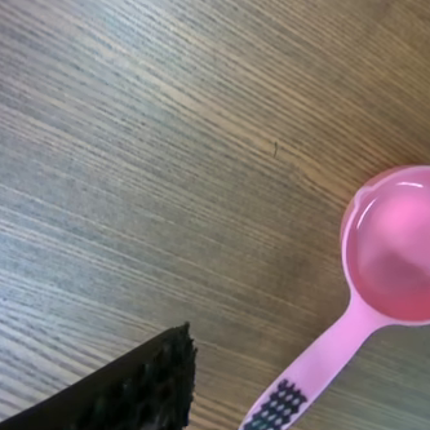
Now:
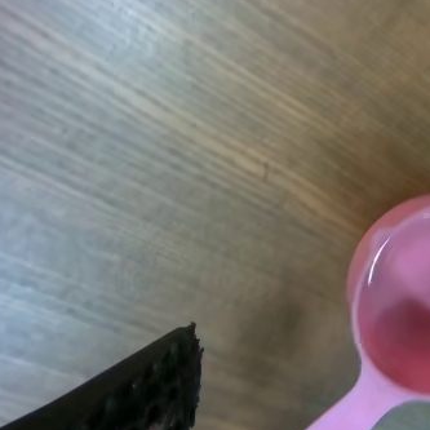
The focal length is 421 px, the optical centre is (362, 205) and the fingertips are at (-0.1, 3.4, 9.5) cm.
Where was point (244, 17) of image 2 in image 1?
[258, 31]
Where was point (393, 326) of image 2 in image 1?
[377, 273]
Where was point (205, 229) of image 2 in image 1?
[229, 195]
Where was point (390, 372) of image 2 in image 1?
[375, 305]
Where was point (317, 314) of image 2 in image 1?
[317, 264]
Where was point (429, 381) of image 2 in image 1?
[406, 311]
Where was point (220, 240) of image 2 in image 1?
[240, 204]
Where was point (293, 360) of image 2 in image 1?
[298, 303]
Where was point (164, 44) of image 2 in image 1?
[197, 52]
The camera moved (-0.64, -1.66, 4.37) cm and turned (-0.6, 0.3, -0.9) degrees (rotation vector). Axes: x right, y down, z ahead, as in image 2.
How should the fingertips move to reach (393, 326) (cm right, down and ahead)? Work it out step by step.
Same point in image 1: (377, 273)
Lens distortion: small
Corrected for the turn = (377, 273) rotated by (0.6, -0.3, 0.9) degrees = (374, 269)
Shift in y = 269 - 326 = -57 px
Pixels from centre = 269 - 205 = 64 px
Depth = (focal length * move down - pixels from centre * move ahead) / shift = (421 * (-1.66) - 64 * 4.37) / (-57) = (-698.86 - 279.68) / (-57) = -978.54 / (-57) = 17.2 cm
Right of the camera = (x - centre x) * depth / focal length = (393 - 362) * 17.2 / 421 = 1.3 cm
Down from the camera = (y - centre y) * depth / focal length = (326 - 205) * 17.2 / 421 = 4.9 cm
Offset = (right, down, depth) - fingertips = (1.3, 4.9, 17.2) - (-0.1, 3.4, 9.5) = (1.4, 1.5, 7.7) cm
Would closing now pinch that exact spot? no
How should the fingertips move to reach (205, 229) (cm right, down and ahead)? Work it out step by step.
Same point in image 1: (229, 195)
Lens distortion: small
Corrected for the turn = (229, 195) rotated by (0.6, -0.3, 0.9) degrees = (227, 188)
Shift in y = 188 - 229 = -41 px
Pixels from centre = 188 - 205 = -17 px
Depth = (focal length * move down - pixels from centre * move ahead) / shift = (421 * (-1.66) - (-17) * 4.37) / (-41) = (-698.86 - (-74.29)) / (-41) = -624.57 / (-41) = 15.2 cm
Right of the camera = (x - centre x) * depth / focal length = (205 - 362) * 15.2 / 421 = -5.7 cm
Down from the camera = (y - centre y) * depth / focal length = (229 - 205) * 15.2 / 421 = 0.9 cm
Offset = (right, down, depth) - fingertips = (-5.7, 0.9, 15.2) - (-0.1, 3.4, 9.5) = (-5.6, -2.5, 5.7) cm
Would closing now pinch that exact spot? no
